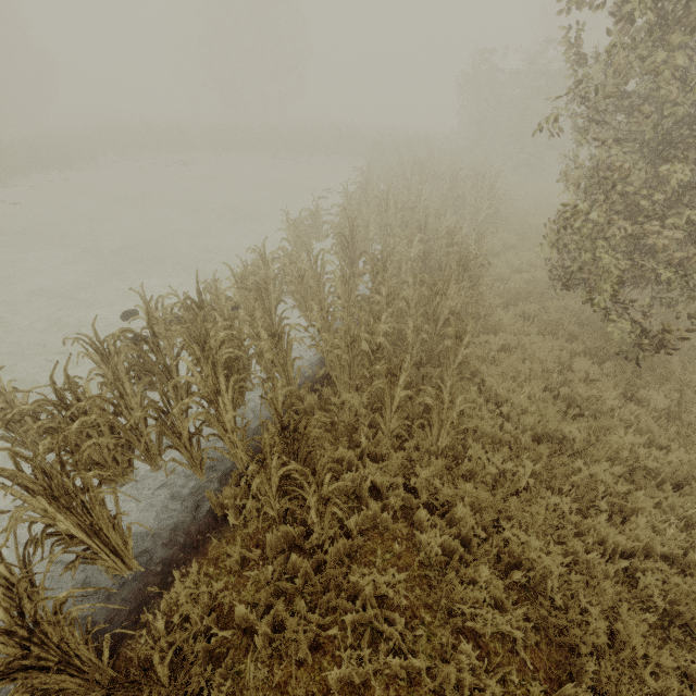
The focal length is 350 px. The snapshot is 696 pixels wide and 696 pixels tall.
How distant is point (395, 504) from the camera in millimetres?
4250

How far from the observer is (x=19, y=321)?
884 cm

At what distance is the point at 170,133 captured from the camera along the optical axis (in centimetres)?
2591

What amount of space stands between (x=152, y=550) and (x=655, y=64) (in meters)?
8.79

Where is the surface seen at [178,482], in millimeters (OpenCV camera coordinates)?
(-2365, 1878, 4867)

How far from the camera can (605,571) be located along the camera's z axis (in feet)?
12.0

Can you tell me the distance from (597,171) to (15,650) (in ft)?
26.8

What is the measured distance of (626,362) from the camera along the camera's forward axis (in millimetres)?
6141

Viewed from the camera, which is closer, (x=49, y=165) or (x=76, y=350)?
(x=76, y=350)

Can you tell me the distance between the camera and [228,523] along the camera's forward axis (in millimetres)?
4301

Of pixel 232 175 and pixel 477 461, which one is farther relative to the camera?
pixel 232 175

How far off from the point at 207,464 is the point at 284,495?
1465 millimetres

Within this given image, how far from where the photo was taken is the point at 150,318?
16.6 feet

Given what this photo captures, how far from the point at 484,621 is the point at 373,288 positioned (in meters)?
4.91

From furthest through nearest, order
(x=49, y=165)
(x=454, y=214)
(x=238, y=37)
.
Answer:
(x=238, y=37)
(x=49, y=165)
(x=454, y=214)

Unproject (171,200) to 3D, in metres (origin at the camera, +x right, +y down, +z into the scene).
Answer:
(-8.89, -7.41, 17.50)

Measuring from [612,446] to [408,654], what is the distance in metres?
3.57

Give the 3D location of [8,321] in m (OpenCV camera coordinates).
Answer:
(-8.63, -0.68, 8.84)

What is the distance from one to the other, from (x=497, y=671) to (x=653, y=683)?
1178 millimetres

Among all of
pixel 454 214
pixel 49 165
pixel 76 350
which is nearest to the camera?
pixel 76 350

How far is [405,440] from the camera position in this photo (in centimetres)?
530

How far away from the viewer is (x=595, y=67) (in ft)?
15.8

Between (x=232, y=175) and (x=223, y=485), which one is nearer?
(x=223, y=485)
